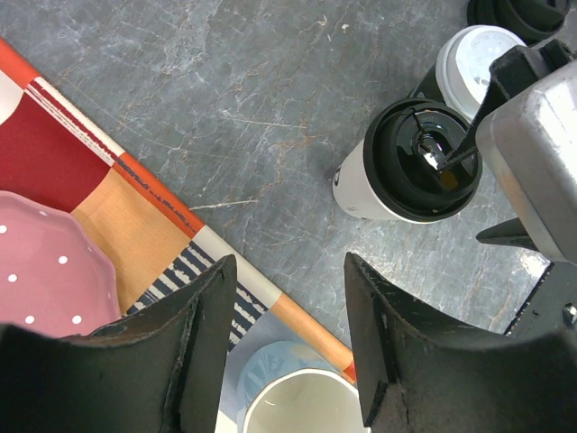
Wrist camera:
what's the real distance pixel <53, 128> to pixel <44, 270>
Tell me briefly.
roughly 11.9 centimetres
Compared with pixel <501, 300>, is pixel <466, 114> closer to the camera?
Yes
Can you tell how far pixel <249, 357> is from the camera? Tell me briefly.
Estimated at 31.9 centimetres.
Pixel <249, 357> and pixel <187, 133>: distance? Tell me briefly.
Just about 21.4 centimetres.
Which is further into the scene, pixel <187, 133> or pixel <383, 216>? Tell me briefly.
That would be pixel <187, 133>.
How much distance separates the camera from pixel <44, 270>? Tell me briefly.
I'd say 28.5 centimetres.
